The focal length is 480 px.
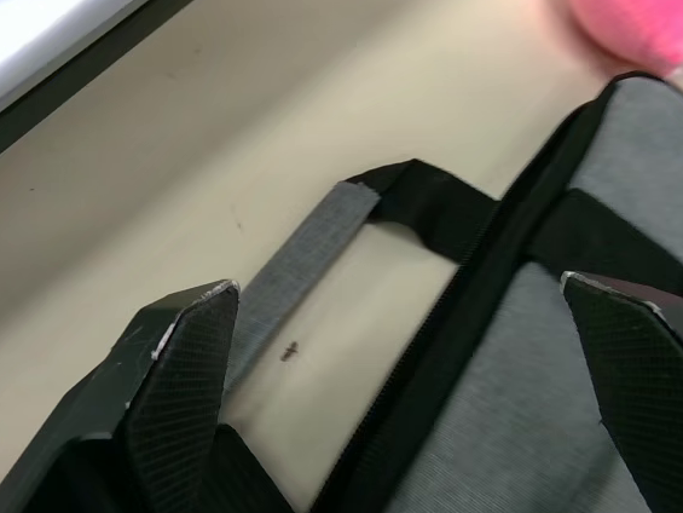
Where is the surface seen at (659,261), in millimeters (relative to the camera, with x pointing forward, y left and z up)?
(153, -105, -2)

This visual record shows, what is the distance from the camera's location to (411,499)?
115 mm

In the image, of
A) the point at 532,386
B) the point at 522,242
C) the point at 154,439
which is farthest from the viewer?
the point at 522,242

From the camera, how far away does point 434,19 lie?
0.23m

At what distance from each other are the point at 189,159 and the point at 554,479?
14.6 centimetres

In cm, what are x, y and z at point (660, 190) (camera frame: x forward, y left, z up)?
(16.8, -11.5, 2.4)

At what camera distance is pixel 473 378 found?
0.13m

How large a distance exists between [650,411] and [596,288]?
0.02 metres

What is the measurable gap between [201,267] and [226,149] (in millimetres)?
46

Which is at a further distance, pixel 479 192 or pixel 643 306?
pixel 479 192

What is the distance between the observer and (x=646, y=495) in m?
0.07

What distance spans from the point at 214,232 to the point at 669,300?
0.13 metres

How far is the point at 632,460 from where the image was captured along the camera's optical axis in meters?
0.08

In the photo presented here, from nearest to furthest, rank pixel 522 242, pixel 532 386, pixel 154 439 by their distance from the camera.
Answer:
pixel 154 439, pixel 532 386, pixel 522 242

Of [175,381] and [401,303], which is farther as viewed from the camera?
[401,303]

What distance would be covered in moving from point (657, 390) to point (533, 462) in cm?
5.6

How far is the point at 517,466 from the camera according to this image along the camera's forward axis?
0.12m

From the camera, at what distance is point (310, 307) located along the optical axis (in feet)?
0.51

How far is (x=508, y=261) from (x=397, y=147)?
2.69 inches

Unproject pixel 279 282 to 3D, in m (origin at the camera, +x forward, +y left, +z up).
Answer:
(0.154, 0.020, -0.008)

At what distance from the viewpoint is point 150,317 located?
74 mm

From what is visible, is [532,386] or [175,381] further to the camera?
[532,386]

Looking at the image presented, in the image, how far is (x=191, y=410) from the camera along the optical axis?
75 millimetres
